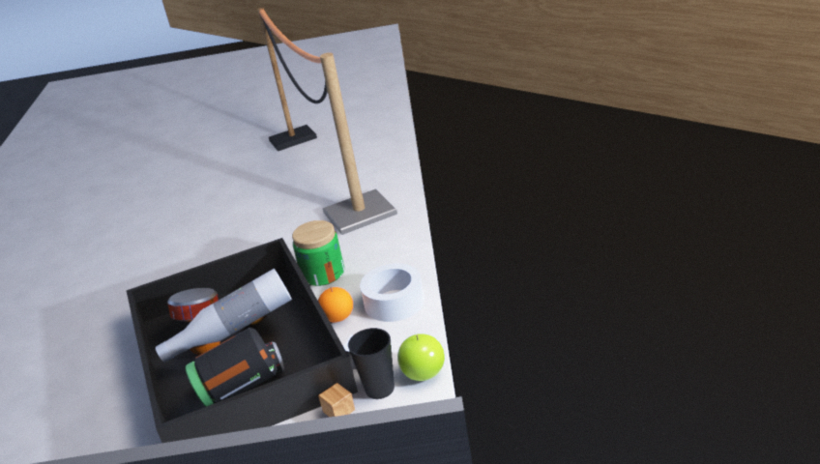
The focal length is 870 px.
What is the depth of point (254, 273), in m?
1.67
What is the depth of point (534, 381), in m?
2.69
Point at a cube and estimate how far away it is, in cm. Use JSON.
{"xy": [336, 401], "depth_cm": 131.4}
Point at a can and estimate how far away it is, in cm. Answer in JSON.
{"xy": [190, 303], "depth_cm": 148.5}
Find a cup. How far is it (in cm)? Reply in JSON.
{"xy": [373, 364], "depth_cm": 131.0}
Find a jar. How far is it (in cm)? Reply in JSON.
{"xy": [318, 252], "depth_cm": 159.3}
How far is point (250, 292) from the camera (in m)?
1.44
